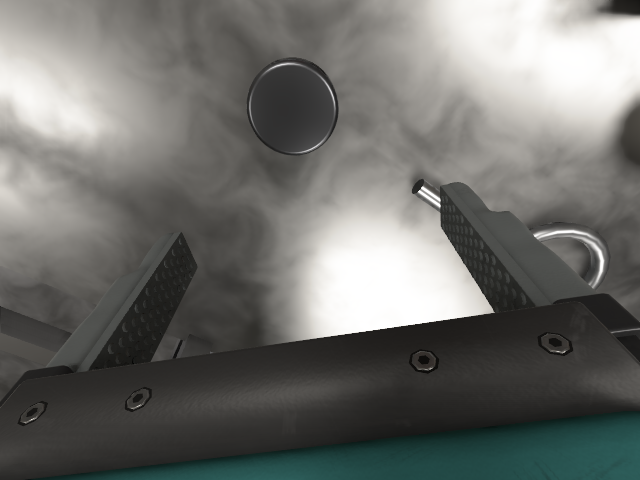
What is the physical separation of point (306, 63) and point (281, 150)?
6.0 cm

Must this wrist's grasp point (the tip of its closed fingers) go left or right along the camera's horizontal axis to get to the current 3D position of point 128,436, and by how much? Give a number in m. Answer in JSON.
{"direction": "left", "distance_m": 0.027}

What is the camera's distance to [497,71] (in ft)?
0.896

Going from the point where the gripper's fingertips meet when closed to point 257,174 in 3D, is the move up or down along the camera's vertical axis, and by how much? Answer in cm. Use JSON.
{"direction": "up", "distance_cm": 5.4}

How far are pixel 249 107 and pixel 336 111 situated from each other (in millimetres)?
60

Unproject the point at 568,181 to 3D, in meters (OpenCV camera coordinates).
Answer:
(0.230, -0.054, 0.322)

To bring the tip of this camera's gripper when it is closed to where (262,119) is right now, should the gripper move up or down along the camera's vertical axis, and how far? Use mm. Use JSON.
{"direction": "up", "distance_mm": 79}

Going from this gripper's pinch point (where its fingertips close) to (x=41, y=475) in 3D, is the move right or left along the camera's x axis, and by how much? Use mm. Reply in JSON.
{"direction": "left", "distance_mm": 40}

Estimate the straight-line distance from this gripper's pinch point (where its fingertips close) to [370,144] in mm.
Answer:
175

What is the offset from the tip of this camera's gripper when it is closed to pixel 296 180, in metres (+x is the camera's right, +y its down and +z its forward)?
(-0.018, -0.049, 0.166)

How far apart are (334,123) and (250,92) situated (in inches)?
2.37

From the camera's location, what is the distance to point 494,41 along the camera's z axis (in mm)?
263

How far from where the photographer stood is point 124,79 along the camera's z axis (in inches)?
10.74

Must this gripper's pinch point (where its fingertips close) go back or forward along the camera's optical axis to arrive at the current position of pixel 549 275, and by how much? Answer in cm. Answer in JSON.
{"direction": "back", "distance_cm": 6.7}

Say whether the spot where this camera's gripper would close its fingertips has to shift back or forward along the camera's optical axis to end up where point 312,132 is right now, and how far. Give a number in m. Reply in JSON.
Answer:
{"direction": "forward", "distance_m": 0.094}

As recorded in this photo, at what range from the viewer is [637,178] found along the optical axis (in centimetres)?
32.1

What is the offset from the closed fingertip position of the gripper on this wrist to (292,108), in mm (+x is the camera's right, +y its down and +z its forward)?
(-15, -85, 86)

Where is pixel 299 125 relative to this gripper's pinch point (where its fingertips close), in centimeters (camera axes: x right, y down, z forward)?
(-1.0, -7.5, 9.1)

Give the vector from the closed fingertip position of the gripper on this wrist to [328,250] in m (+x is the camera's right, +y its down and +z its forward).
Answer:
(0.013, 0.016, 0.206)

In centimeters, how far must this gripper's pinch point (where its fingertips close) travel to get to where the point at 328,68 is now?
17.5
